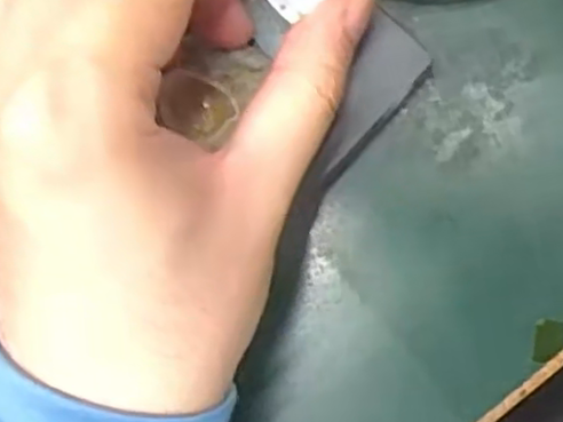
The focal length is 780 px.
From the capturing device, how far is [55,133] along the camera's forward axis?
0.469ft

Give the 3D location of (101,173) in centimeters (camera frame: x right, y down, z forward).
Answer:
(-3.3, -0.7, 14.8)

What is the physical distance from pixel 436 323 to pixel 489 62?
4.35 inches

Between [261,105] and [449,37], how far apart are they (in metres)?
0.077

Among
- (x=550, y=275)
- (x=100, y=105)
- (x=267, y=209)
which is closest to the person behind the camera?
(x=100, y=105)

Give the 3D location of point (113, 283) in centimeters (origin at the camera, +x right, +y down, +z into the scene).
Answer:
(-3.3, 1.4, 16.2)

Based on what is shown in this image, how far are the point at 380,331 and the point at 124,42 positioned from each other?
165 millimetres

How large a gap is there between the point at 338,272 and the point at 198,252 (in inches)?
4.23

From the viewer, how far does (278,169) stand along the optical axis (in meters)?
0.180

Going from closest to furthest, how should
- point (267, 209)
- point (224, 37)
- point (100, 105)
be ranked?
1. point (100, 105)
2. point (267, 209)
3. point (224, 37)

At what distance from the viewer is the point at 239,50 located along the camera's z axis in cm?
21.3

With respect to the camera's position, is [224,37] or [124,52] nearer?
[124,52]

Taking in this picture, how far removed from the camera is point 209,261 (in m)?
0.168

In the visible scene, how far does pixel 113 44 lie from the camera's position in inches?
5.92

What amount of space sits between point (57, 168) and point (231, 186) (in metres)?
0.040

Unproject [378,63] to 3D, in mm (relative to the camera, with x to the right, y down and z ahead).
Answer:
(27, -41, 216)

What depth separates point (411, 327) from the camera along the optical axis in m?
0.288

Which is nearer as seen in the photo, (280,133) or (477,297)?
(280,133)

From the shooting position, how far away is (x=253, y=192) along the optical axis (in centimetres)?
17.6

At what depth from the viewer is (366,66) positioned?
0.216m

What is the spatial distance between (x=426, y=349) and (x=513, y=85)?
0.112m

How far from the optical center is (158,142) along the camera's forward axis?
6.22 inches

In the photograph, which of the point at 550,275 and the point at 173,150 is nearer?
the point at 173,150
